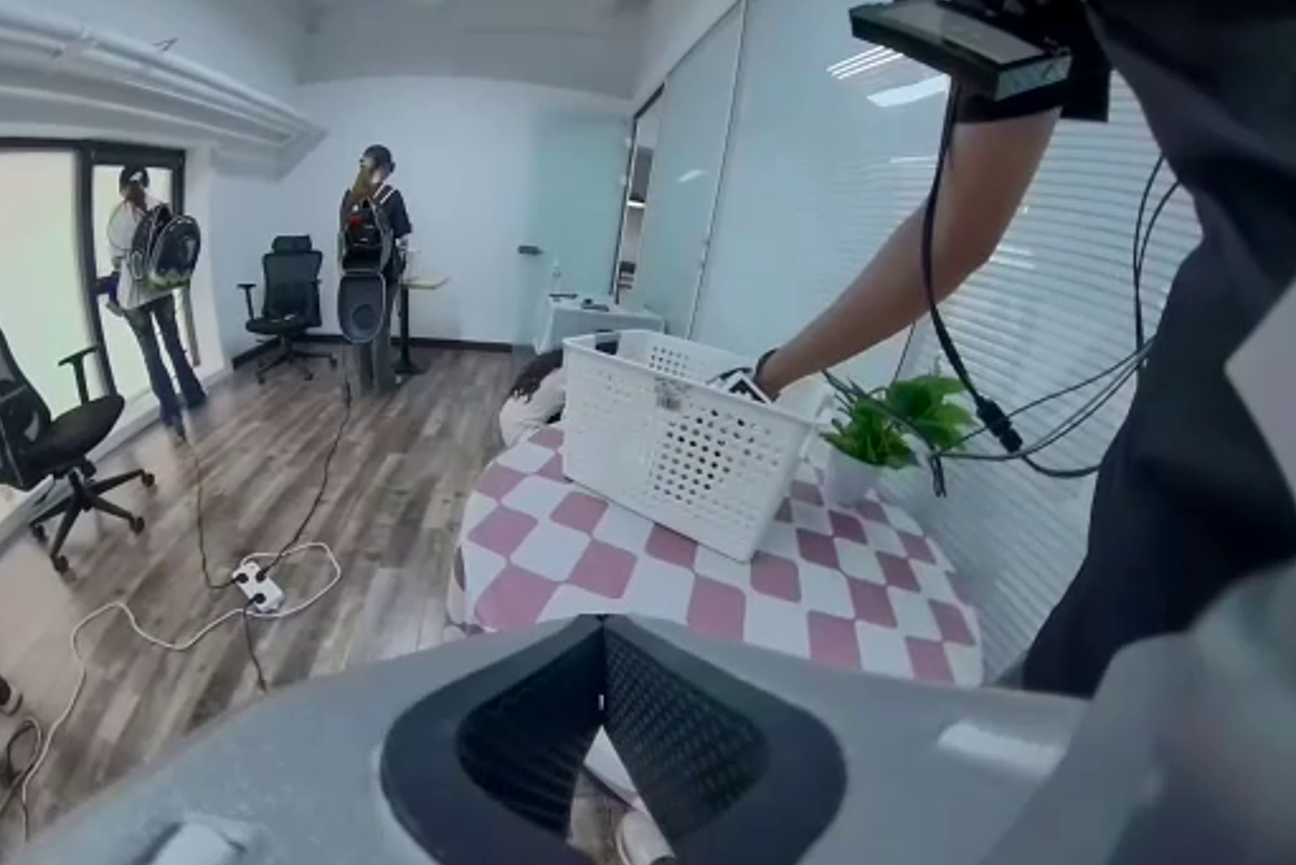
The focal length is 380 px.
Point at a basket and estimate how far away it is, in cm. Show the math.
Location: (691, 457)
Opposite edges: (569, 389), (789, 479)
Size in the image = √((789 − 569)² + (479 − 389)²) = 238 px
Actual size ≈ 30.8 cm
Distance = focal length × actual size / size in the image = 380 × 30.8 / 238 = 49.2 cm
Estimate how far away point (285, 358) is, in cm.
275.1
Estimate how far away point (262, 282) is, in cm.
254.0
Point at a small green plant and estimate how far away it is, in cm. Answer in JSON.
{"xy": [876, 424], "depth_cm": 59.5}
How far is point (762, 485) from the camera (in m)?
0.422
